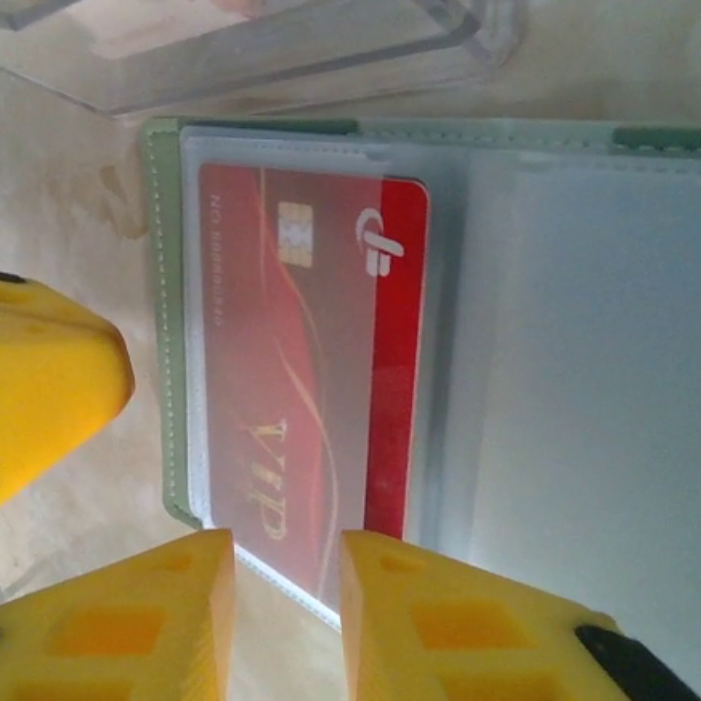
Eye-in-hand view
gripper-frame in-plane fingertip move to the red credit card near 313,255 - right 0.5 centimetres, then up 3.5 centimetres
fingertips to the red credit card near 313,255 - 5.0 centimetres
